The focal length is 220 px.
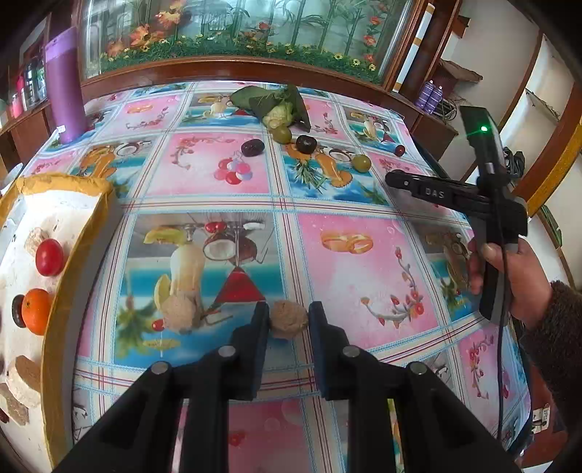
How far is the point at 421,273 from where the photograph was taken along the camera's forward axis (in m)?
0.200

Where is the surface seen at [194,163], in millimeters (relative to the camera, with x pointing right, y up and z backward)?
(-102, 95, -217)

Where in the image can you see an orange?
[35, 311]

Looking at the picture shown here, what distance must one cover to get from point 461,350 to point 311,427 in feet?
0.550

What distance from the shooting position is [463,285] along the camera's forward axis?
0.207 metres

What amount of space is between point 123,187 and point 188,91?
0.271 metres

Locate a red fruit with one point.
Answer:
(49, 257)

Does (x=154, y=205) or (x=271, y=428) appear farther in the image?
(x=154, y=205)

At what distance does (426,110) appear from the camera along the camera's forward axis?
0.969 metres

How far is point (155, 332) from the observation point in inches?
4.80

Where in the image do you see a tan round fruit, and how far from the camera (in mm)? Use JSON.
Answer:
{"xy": [288, 319], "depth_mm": 112}

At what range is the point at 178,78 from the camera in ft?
2.521

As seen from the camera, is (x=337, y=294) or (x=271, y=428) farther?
(x=337, y=294)

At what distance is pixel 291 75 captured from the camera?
2.891 feet

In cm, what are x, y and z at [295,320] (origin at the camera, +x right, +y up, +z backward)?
(0.4, -3.6, -11.3)

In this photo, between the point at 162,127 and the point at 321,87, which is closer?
the point at 162,127

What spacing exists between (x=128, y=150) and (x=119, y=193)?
0.088 m

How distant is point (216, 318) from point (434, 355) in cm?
18.5

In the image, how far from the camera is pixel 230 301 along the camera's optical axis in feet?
0.481

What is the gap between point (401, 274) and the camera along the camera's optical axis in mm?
193
